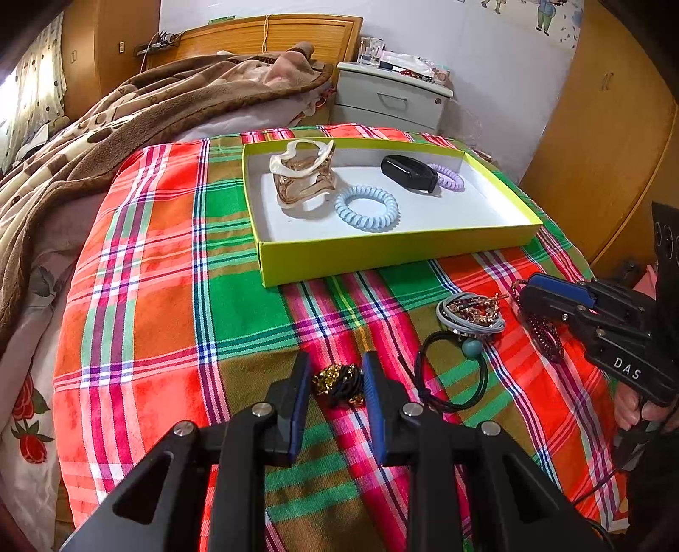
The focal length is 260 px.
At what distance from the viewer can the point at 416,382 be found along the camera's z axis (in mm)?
129

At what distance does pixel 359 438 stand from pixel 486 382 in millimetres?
85

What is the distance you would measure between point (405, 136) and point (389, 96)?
55.2 cm

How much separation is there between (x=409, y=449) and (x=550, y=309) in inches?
5.53

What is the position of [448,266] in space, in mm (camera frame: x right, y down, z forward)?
(87, -20, 188)

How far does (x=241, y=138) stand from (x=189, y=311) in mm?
257

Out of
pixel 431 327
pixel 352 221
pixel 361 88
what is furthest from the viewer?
pixel 361 88

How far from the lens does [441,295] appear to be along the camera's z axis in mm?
168

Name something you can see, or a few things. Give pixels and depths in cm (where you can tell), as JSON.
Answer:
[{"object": "yellow-green box", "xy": [382, 251], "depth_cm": 15.7}, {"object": "blue spiral tie", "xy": [367, 208]}, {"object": "grey nightstand", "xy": [391, 98], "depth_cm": 70.0}, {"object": "black band", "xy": [410, 172]}, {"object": "purple spiral tie", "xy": [450, 176]}, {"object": "small gold-and-black chain tie", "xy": [340, 384]}]

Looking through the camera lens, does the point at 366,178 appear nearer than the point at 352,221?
No

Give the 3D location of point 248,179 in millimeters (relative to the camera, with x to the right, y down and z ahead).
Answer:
(-80, -103, 215)

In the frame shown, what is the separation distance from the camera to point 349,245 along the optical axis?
14.3 cm

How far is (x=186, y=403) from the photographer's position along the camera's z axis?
4.04 inches

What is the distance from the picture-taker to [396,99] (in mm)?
698

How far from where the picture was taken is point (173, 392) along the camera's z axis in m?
0.104

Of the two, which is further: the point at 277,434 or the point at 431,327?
the point at 431,327

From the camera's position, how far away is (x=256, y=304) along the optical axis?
14.5cm

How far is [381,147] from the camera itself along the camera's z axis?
255 millimetres
